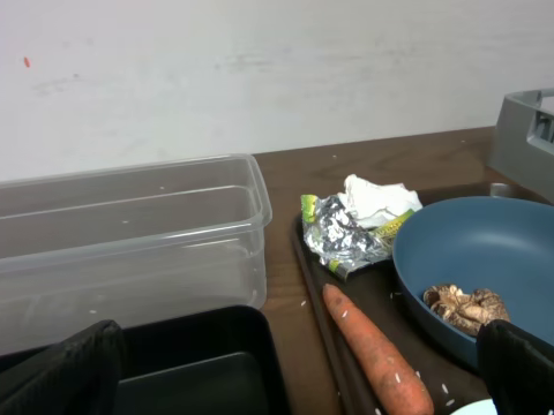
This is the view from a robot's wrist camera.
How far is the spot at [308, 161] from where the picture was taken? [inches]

About 22.9in.

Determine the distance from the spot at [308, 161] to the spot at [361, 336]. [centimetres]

roughly 35.7cm

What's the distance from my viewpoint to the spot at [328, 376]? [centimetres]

Somewhere near 26.3cm.

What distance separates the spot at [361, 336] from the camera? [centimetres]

Maybe 26.3cm.

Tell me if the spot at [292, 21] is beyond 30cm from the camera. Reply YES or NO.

YES

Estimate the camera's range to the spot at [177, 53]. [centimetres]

About 53.0cm.

